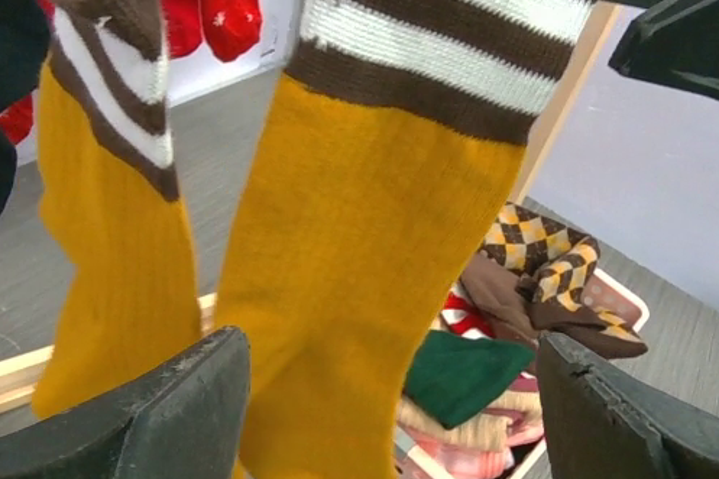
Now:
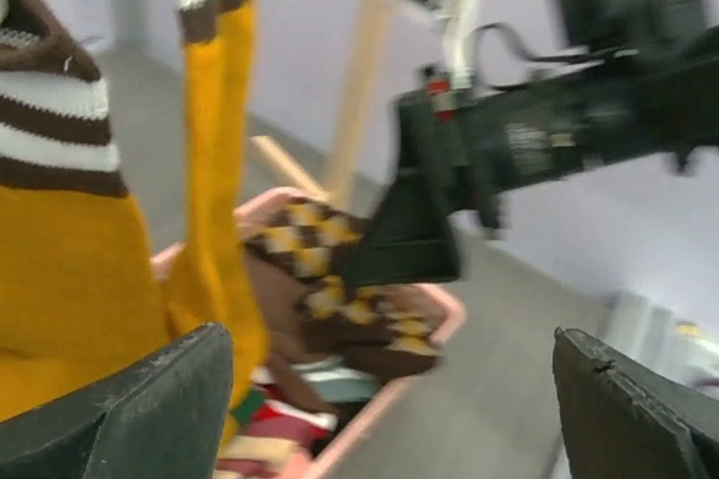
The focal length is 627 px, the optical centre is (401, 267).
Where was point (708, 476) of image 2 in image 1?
on the gripper
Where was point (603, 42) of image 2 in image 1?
moved
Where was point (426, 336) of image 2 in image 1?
[628, 326]
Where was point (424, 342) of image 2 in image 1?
[628, 331]
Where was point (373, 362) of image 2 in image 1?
[593, 342]
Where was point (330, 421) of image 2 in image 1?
hidden
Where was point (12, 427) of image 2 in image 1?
on the gripper
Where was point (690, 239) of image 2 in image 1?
out of view
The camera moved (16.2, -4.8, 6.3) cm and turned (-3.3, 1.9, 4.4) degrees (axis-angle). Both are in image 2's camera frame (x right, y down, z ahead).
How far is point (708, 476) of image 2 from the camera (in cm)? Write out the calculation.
Same point in image 1: it moves with the camera, so can't triangulate
Estimated depth ≈ 7.5 cm
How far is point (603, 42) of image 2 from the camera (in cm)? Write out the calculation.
Same point in image 1: it moved, so can't triangulate
Estimated depth ≈ 32.1 cm
